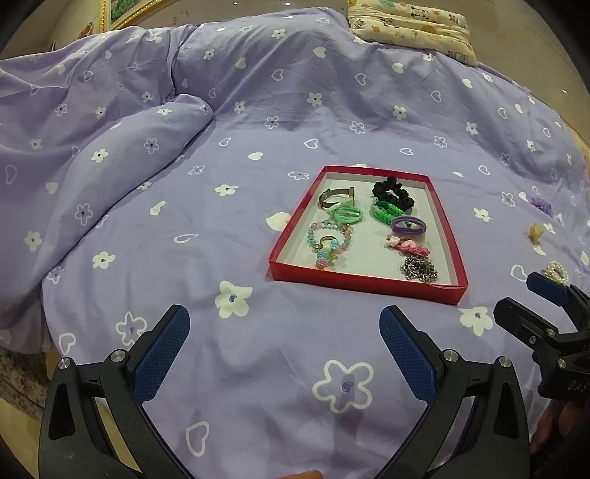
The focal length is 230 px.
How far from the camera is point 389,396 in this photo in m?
0.12

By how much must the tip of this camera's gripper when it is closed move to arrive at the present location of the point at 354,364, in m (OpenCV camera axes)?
(0.051, 0.054, 0.012)

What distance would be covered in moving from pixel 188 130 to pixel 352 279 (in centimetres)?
63.3

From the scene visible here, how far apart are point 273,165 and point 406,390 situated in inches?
18.49

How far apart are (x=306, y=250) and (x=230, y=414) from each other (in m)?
0.20

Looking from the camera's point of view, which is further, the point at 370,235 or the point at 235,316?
the point at 370,235

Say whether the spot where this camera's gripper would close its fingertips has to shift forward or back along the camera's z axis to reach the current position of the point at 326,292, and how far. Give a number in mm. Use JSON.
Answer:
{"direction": "forward", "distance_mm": 86}

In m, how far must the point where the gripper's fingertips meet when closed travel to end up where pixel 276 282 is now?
0.11

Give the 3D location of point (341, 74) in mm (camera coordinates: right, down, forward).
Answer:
(157, -464, 491)

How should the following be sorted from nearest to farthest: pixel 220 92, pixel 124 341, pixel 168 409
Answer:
pixel 168 409, pixel 124 341, pixel 220 92

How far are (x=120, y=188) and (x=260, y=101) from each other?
0.47 meters

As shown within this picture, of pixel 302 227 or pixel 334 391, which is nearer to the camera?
pixel 334 391

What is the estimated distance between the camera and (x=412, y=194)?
37.2 cm

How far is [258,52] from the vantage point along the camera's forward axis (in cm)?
50.6

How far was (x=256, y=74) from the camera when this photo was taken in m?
0.55

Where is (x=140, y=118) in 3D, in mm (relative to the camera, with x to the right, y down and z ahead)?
(-401, -344, 468)

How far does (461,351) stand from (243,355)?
0.19 metres

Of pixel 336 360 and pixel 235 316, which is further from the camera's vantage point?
pixel 235 316

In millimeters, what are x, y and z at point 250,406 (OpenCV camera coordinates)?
(-27, 126, 141)

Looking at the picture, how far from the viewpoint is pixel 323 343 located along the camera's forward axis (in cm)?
16.9

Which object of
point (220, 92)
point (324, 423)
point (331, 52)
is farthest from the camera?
point (220, 92)

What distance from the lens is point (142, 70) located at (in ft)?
1.74

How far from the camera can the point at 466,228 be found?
280 mm

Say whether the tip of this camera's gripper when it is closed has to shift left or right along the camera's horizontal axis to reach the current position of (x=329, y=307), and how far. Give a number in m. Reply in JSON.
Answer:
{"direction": "right", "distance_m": 0.042}

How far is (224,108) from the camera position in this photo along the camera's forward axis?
642mm

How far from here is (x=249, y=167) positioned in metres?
0.49

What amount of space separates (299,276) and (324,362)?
9.9cm
